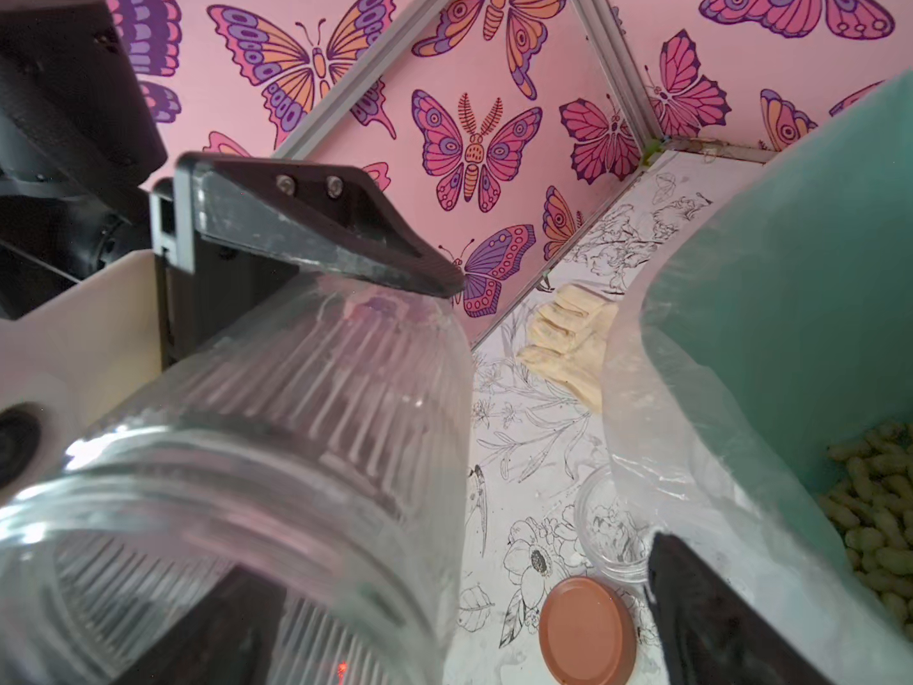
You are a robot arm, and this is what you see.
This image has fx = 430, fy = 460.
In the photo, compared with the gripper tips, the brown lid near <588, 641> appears lower.
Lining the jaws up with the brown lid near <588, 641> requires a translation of 103 millimeters to the right and 304 millimeters down.
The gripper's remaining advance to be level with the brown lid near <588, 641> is 152 millimeters.
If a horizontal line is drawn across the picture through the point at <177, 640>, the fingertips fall above it.
